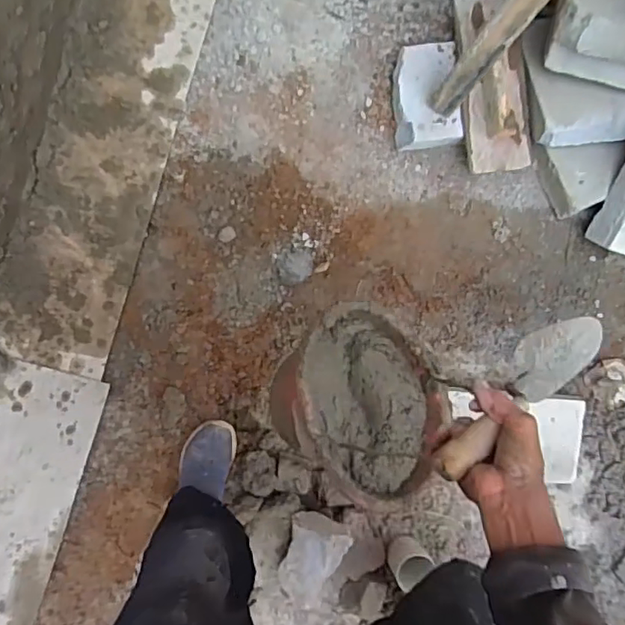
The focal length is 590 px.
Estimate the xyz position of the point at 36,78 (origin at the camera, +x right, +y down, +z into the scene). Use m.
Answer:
(-0.494, -0.419, 1.052)

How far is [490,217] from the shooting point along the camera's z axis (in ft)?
4.241

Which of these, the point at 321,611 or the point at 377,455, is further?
the point at 321,611

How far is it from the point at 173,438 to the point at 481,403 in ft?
2.820

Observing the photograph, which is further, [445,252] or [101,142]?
[445,252]

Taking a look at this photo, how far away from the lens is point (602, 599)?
144.5 cm

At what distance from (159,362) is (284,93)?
630mm

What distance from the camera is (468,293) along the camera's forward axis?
4.371ft

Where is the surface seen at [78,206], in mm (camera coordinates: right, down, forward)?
(-469, -212, 1179)

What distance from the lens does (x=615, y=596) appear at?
1435 millimetres

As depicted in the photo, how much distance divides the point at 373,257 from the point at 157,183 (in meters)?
0.480

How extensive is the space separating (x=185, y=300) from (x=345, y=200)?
40.8cm

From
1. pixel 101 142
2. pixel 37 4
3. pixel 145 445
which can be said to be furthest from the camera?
pixel 145 445

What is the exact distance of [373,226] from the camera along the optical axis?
126.6cm

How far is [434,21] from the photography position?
129.1 cm

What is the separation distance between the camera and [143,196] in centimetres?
120.2

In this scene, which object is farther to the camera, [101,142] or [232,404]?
[232,404]

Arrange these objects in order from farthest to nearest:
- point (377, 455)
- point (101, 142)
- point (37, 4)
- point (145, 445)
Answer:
point (145, 445) > point (101, 142) > point (37, 4) > point (377, 455)

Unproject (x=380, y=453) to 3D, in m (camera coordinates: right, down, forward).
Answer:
(0.101, 0.208, 0.868)

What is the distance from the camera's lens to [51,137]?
1.153 meters

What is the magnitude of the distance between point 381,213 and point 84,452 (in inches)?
31.60

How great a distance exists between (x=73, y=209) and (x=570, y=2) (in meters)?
1.005

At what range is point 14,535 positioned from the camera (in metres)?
1.195
